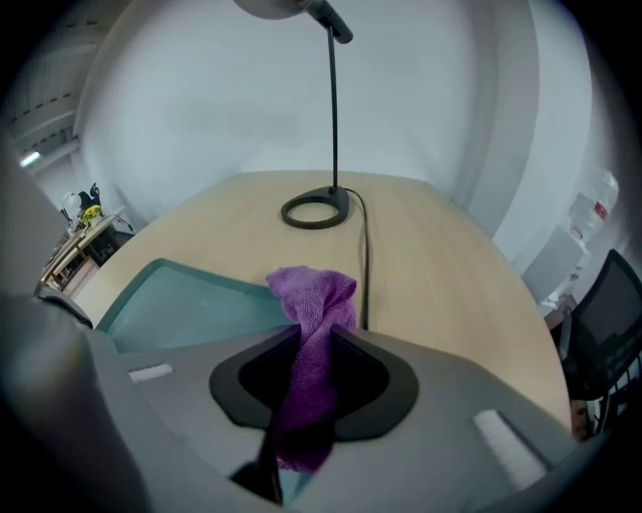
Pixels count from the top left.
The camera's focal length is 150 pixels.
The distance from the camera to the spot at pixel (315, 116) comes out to 490 millimeters.
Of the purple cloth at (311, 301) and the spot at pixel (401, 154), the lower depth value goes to the purple cloth at (311, 301).
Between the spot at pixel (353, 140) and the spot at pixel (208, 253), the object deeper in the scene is the spot at pixel (353, 140).
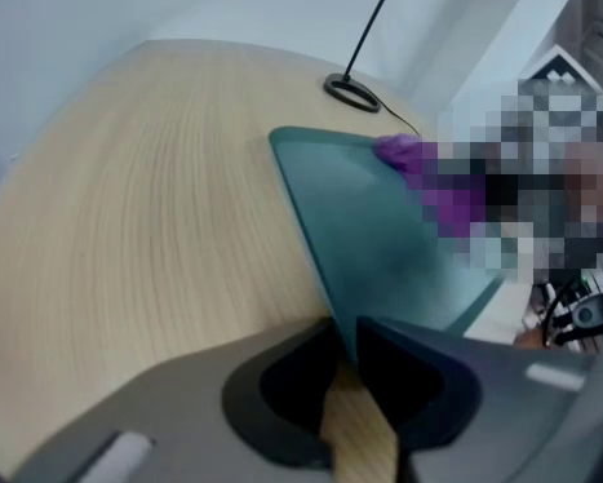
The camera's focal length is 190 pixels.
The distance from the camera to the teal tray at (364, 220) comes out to 162 millimeters.
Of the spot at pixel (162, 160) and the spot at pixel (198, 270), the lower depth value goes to the spot at pixel (198, 270).
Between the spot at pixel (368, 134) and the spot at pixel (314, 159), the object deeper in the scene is the spot at pixel (368, 134).
